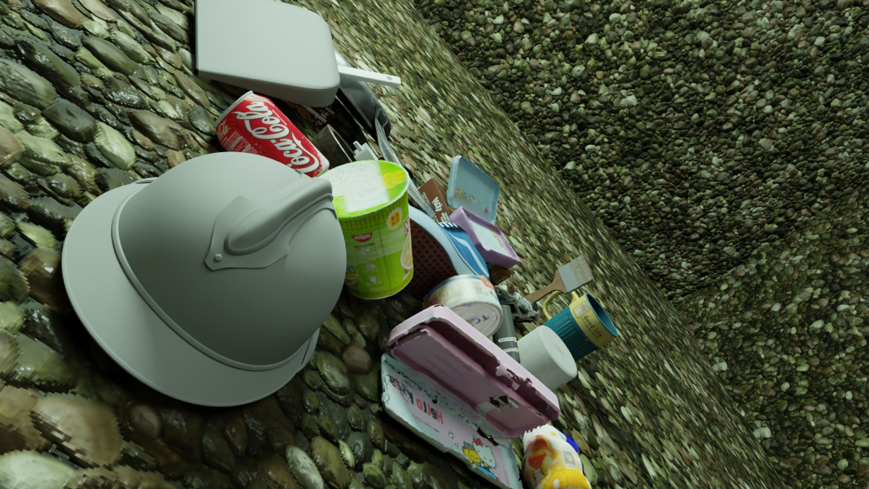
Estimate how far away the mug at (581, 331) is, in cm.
102.0
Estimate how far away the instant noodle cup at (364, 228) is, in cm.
59.3
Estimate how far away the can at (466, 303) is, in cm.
70.4
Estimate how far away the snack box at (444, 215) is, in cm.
96.8
